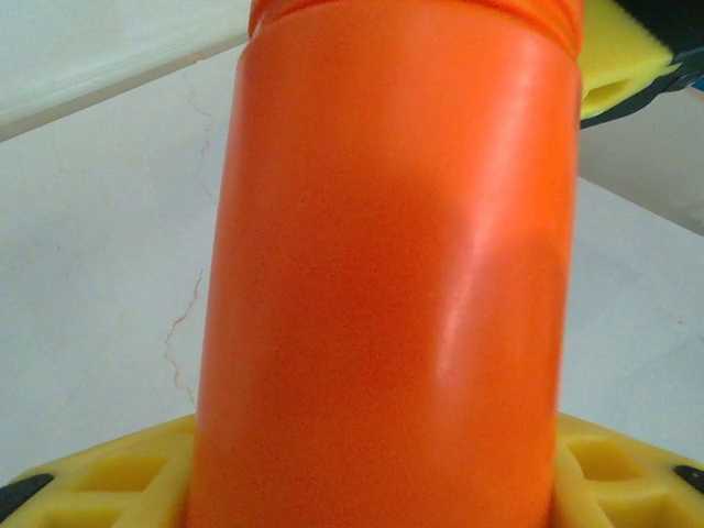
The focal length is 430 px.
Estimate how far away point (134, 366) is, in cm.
26.2
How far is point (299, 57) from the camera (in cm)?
5.8
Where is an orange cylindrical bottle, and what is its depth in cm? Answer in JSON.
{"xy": [392, 257], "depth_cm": 5.3}
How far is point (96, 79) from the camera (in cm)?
42.2
